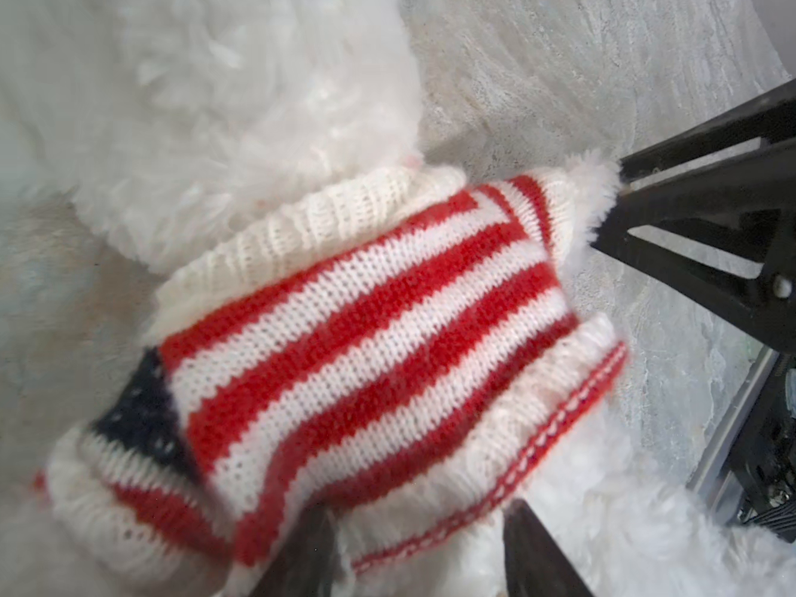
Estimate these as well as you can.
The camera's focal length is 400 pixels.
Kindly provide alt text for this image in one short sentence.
A fluffy white plush toy in a striped knitted sweater lies on a pale surface beside black gripper parts.
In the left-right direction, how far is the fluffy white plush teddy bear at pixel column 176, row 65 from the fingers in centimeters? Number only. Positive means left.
+4.7
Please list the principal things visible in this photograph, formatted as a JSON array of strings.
["fluffy white plush toy", "knitted sweater", "black gripper parts", "pale mottled surface"]
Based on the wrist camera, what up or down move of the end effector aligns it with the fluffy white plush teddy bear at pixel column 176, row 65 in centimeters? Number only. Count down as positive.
-9.0
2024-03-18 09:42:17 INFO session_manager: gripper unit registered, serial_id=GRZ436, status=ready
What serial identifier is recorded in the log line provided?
GRZ436
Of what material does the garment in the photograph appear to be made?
The garment appears to be made of knitted yarn.
